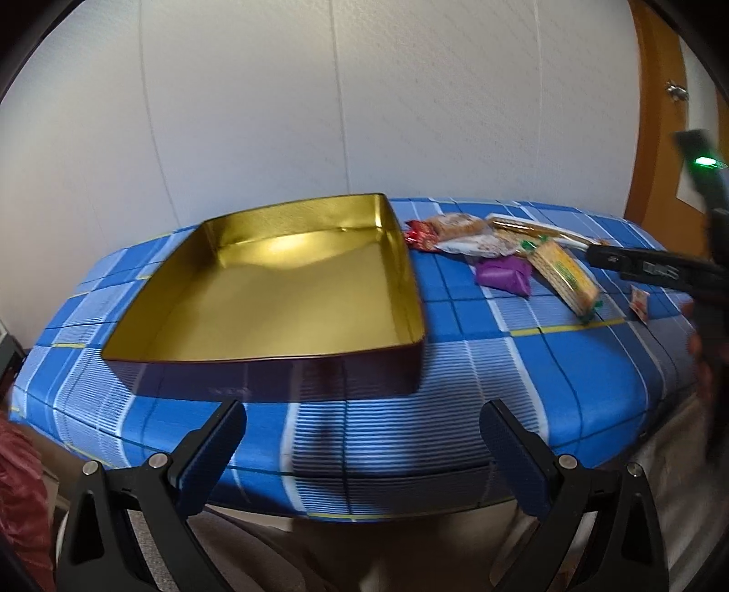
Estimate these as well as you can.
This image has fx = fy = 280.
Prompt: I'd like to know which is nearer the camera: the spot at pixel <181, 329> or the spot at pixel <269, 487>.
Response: the spot at pixel <269, 487>

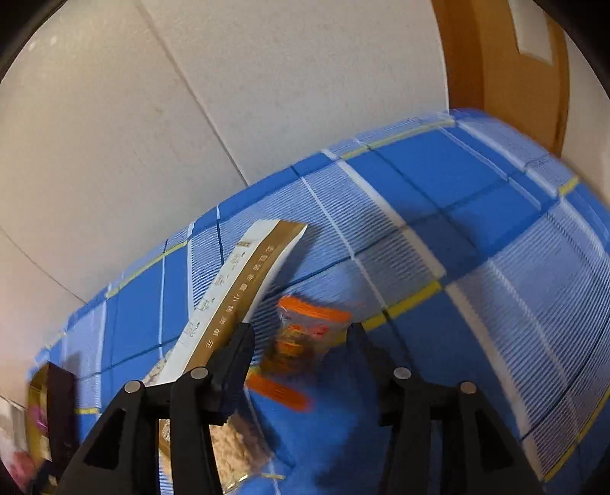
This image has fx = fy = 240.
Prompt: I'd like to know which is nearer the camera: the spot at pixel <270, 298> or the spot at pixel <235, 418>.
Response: the spot at pixel <235, 418>

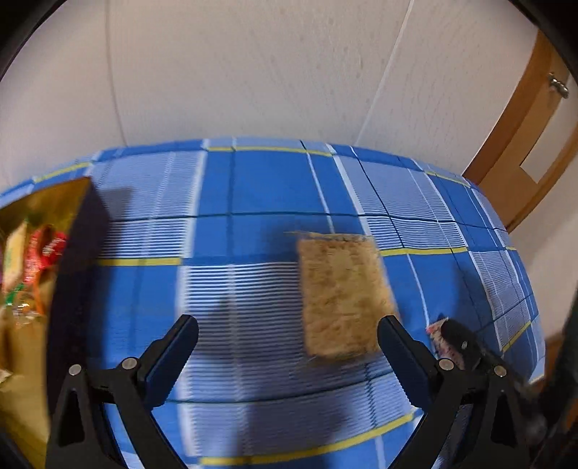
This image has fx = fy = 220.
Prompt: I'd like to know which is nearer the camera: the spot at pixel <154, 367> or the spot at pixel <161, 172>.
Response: the spot at pixel <154, 367>

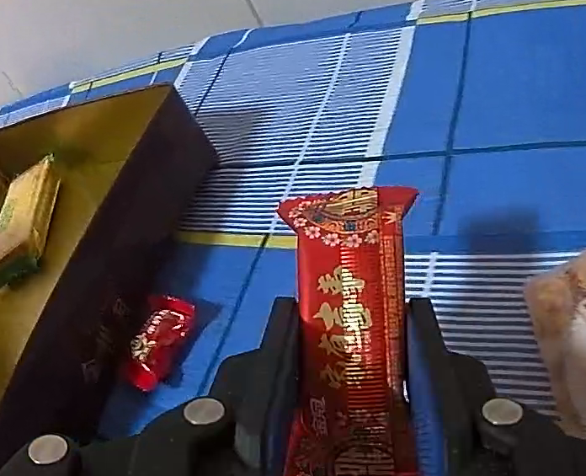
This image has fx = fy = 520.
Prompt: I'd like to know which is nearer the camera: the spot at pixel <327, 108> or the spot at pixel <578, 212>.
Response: the spot at pixel <578, 212>

